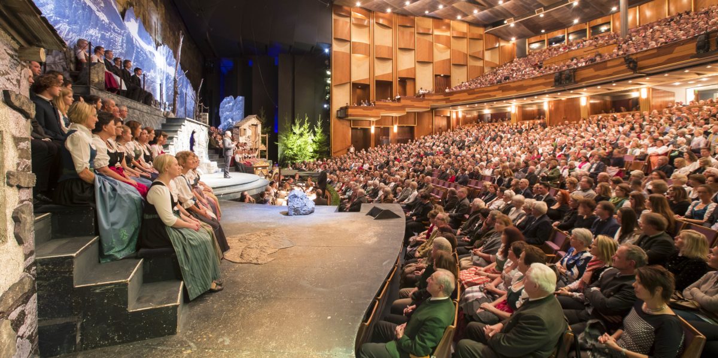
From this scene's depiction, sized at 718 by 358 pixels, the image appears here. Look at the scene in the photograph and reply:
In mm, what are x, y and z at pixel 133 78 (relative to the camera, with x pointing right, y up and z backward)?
(-4154, 1859, -6934)

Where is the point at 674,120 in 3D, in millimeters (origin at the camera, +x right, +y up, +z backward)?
(7803, 1445, -9312)

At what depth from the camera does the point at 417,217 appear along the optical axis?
626cm

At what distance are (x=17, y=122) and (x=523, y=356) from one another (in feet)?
9.18

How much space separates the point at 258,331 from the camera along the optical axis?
85.2 inches

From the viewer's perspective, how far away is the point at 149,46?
934cm

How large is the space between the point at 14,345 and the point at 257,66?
1944 cm

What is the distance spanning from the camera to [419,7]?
20859mm

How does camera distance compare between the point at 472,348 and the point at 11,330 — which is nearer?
the point at 11,330

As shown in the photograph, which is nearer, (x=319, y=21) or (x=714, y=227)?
(x=714, y=227)

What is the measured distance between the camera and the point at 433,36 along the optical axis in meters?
22.8

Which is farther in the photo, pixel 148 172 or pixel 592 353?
pixel 148 172

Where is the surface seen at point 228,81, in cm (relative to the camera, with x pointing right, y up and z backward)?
(-706, 528, -2030)

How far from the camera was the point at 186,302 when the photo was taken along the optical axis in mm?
2486

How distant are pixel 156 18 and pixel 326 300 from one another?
10523 mm

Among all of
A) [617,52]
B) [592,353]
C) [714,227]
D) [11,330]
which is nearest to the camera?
[11,330]

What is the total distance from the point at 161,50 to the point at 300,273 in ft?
32.4

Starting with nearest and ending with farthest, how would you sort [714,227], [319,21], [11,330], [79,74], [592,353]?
[11,330] < [592,353] < [714,227] < [79,74] < [319,21]

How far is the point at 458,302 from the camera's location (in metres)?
2.70

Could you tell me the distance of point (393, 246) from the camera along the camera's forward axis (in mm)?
3811

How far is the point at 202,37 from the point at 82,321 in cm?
1562

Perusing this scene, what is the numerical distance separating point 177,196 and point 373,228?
2.41 metres

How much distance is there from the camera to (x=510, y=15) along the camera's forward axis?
22078 mm
